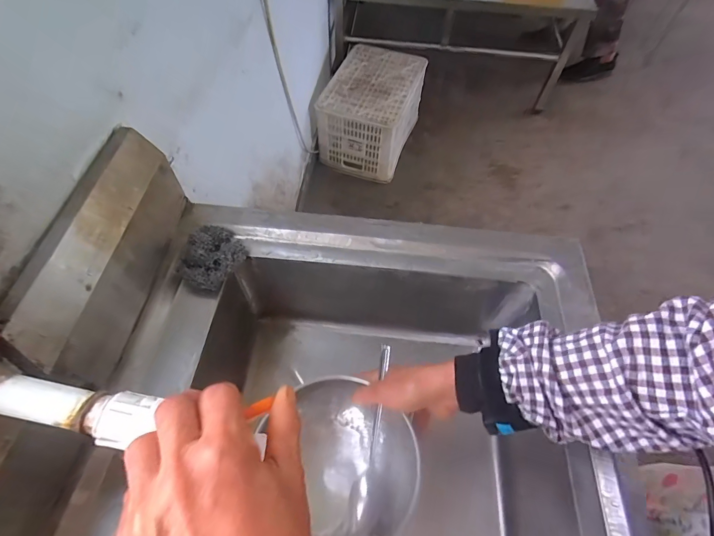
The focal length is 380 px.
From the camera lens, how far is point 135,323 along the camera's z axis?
448mm

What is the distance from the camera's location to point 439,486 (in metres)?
0.553

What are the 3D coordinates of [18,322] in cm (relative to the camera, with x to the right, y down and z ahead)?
(-28.6, 4.6, 31.8)

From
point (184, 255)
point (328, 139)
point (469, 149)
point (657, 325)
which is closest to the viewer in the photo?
point (657, 325)

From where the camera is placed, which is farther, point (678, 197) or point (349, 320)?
point (678, 197)

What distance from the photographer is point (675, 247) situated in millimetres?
1556

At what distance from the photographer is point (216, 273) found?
0.473 m

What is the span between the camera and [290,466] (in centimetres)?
21.2

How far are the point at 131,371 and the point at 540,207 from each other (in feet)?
5.186

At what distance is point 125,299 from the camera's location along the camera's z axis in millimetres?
422

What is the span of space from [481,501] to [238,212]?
1.778ft

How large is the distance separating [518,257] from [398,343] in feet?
0.828

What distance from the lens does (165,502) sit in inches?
6.72

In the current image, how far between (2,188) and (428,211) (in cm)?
139.2

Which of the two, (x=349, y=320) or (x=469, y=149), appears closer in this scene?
(x=349, y=320)

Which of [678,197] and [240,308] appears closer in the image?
[240,308]

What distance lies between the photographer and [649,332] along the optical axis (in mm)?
291

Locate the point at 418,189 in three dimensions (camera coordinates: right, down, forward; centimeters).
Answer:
(26.9, -34.4, 165.1)

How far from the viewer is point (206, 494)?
0.570 feet

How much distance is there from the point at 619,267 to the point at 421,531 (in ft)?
4.313

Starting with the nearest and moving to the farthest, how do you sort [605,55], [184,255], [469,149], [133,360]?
1. [133,360]
2. [184,255]
3. [469,149]
4. [605,55]

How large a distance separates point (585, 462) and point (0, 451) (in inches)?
20.66

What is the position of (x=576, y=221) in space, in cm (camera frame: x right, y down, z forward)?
(90.6, -19.2, 155.7)
